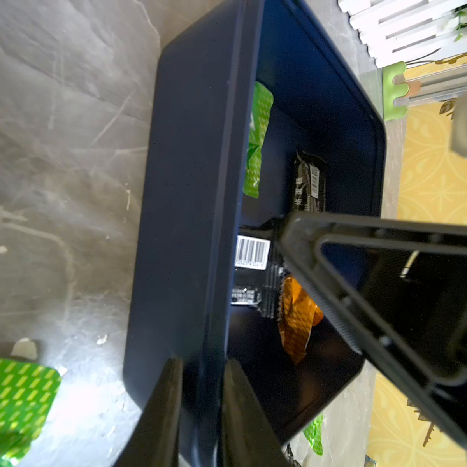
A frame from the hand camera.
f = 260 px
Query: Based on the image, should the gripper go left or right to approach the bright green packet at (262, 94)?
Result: right
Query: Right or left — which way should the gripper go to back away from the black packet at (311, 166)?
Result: left
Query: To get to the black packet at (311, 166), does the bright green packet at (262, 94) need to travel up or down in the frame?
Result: down
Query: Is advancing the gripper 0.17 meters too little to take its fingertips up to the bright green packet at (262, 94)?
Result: no
